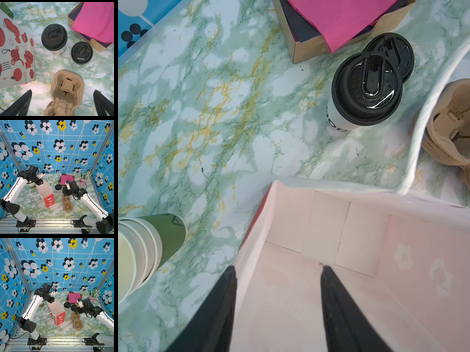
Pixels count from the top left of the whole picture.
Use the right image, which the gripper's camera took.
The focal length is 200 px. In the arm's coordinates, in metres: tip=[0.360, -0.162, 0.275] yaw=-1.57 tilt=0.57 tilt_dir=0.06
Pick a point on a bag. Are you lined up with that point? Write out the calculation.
Bag: pixel (440, 274)
Spot straight below the gripper: (280, 209)
Gap right in the image ≈ 0.180 m
Gap up in the image ≈ -0.055 m
Image right, in the arm's axes = (cos(yaw), sin(yaw)) = (cos(-1.57), sin(-1.57)) = (0.001, -1.000)
Image up, in the arm's axes = (-sin(yaw), cos(yaw)) = (1.000, 0.001)
Move = gap right × image right + gap up × image up = 0.180 × (0.001, -1.000) + (-0.055) × (1.000, 0.001) = (-0.055, -0.180) m
New position = tip + move = (0.360, -0.162) + (-0.055, -0.180) = (0.305, -0.342) m
Distance to move = √((-0.055)² + (-0.180)²) = 0.188 m
Lined up (within 0.02 m)? 0.188 ≥ 0.02, so no
